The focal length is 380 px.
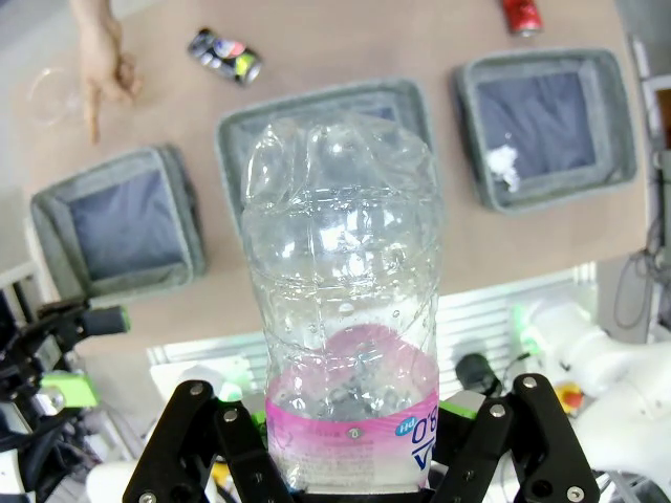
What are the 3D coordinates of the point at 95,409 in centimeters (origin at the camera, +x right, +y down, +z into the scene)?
(-138.3, 86.2, 180.6)

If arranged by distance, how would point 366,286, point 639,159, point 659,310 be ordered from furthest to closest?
point 659,310 > point 639,159 > point 366,286

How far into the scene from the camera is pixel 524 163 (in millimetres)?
549

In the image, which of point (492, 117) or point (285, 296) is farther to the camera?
point (492, 117)

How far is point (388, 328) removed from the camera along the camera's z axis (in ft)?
0.322

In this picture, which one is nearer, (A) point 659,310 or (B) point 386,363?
(B) point 386,363

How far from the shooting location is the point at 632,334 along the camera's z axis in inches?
62.34

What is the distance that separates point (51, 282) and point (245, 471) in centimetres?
66.0

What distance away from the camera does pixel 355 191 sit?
0.095m

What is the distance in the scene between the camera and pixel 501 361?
2.634 feet

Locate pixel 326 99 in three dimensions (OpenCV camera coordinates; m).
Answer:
(-0.012, -0.227, 0.512)

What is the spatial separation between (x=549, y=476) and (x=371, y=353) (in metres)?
0.058

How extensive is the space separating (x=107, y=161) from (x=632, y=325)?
224.1 cm

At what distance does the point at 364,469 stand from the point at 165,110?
24.17 inches

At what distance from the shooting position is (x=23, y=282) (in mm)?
1631

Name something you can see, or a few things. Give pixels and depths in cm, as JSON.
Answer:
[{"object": "pink label", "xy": [346, 430], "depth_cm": 9.3}]

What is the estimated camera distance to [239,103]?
54.5 cm

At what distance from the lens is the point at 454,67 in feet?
1.702
